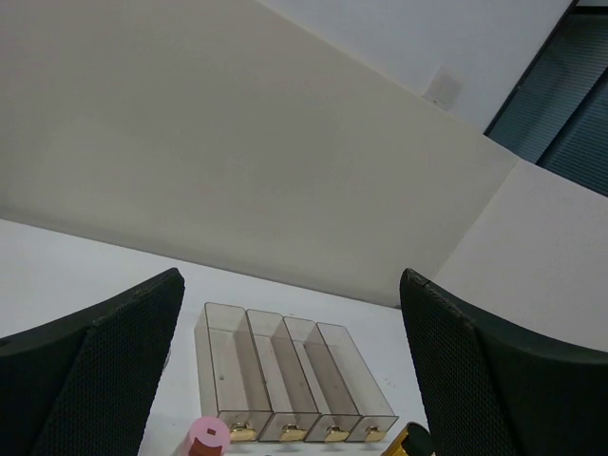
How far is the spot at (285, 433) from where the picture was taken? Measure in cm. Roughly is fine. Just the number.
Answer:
54
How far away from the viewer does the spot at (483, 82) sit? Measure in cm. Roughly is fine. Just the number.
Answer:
98
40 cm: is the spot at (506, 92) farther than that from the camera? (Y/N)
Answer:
Y.
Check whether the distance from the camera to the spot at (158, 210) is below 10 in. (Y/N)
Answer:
N.
